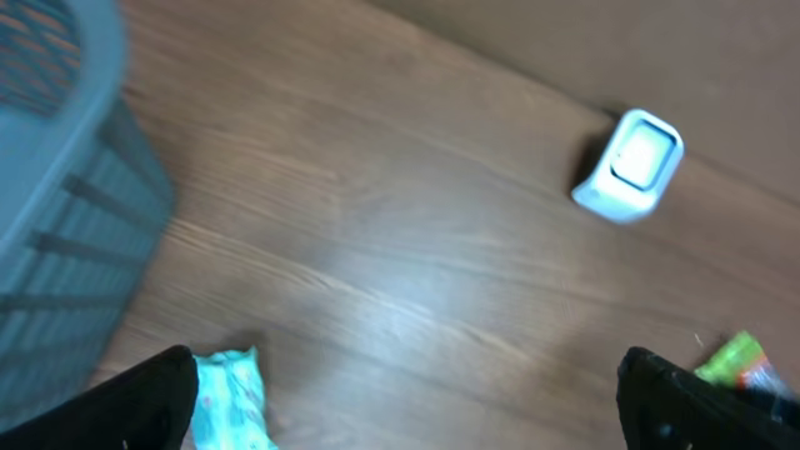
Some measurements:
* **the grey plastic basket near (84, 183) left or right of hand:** left
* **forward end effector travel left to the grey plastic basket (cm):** 15.8
